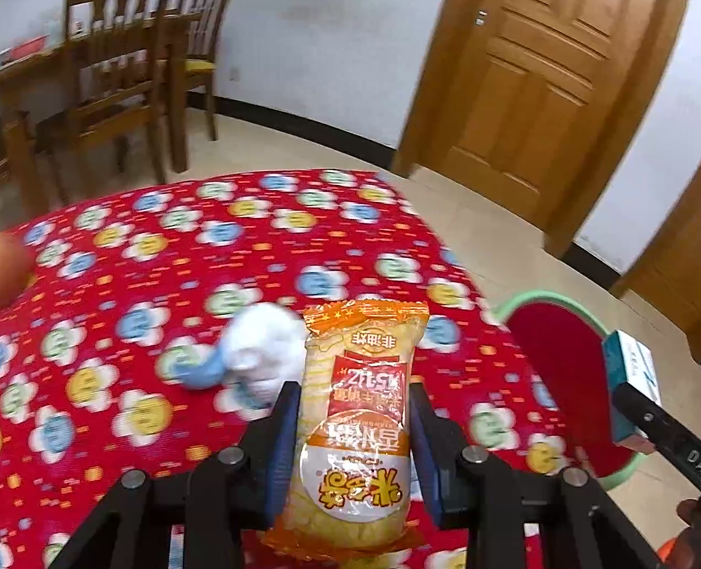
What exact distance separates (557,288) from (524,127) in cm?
81.3

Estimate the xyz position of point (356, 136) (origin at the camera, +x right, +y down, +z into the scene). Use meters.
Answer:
(0.026, -0.775, 1.659)

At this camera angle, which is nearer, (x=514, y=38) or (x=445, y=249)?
(x=445, y=249)

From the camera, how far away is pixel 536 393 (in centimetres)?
23.2

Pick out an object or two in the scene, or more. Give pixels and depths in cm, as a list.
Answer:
- white sock ball [263,348]: 17.0 cm
- orange snack pack [362,425]: 9.4 cm
- table [103,293]: 22.2 cm

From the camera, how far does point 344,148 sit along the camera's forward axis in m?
1.73

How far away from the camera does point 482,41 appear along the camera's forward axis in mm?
1239

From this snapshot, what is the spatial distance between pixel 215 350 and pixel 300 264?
110mm

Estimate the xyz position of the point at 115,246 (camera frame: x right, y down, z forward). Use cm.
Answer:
(-21.9, -3.9, 26.0)

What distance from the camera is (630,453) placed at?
0.24 m

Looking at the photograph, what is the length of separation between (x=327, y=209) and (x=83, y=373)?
0.899 feet

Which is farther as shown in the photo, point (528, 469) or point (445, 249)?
point (445, 249)

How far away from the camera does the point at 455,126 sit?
158.7cm

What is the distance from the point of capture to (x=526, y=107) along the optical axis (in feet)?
4.39

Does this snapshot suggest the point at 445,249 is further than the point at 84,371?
Yes

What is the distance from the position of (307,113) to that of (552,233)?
145.5 centimetres

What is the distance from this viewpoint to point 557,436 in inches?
8.13

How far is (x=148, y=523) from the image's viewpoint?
0.05 metres
